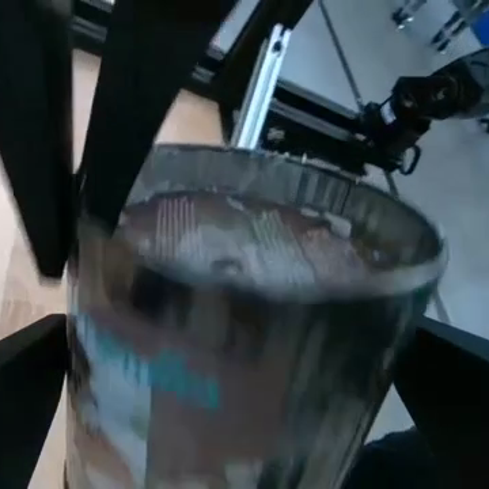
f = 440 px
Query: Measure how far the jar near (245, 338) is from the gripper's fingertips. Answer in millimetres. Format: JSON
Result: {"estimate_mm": 49}
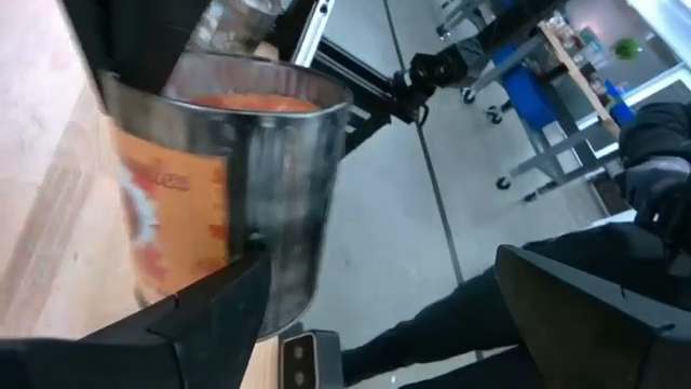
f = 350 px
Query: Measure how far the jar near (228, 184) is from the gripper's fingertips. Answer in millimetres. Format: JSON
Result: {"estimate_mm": 51}
